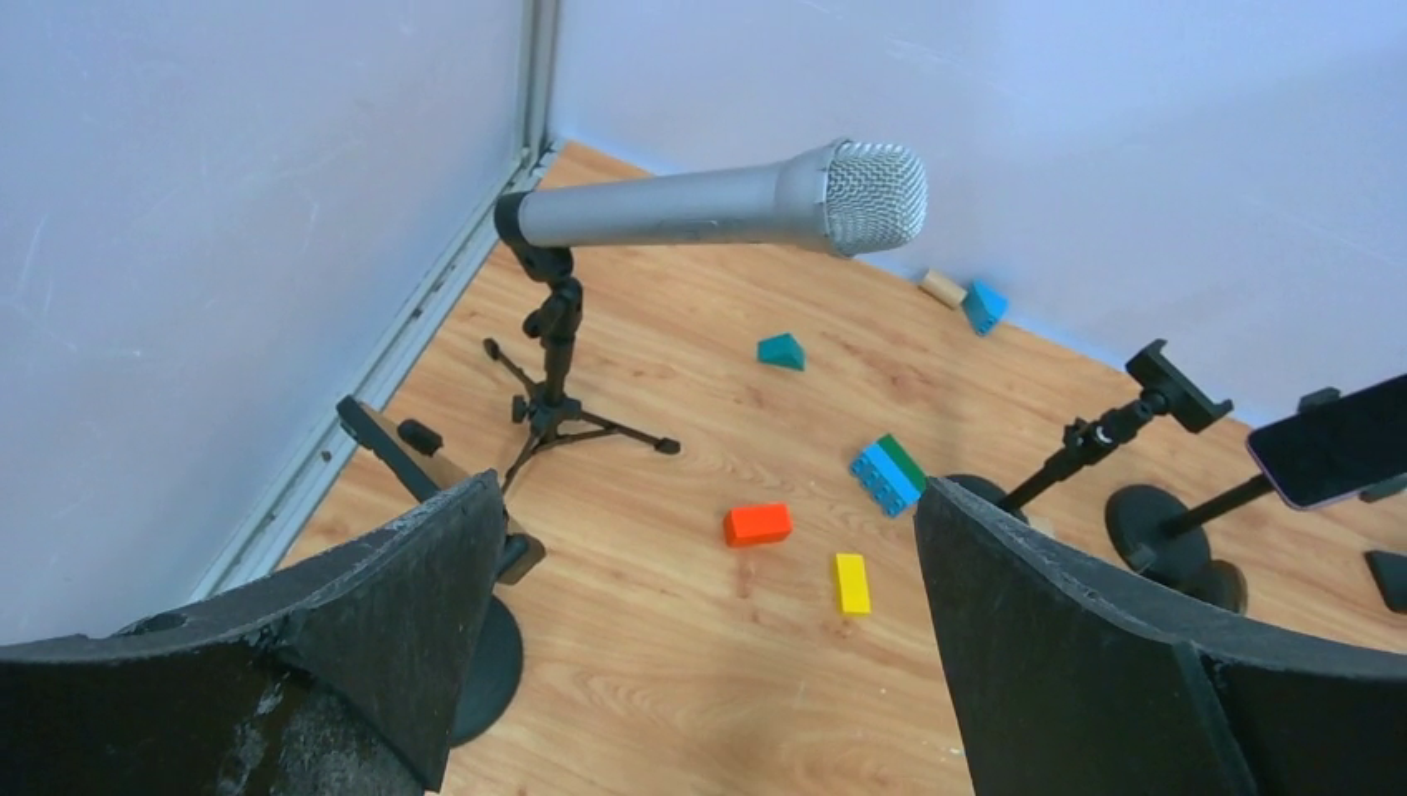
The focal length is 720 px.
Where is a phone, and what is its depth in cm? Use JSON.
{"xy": [1331, 451], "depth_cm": 53.8}
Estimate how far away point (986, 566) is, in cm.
11.2
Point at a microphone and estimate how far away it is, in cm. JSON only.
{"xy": [833, 203], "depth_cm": 28.5}
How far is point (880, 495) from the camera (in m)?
0.649
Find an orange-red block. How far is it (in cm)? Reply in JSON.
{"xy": [754, 523], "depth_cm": 58.6}
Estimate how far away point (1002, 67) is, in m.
0.638
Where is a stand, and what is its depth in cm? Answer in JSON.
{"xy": [1170, 397], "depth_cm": 51.6}
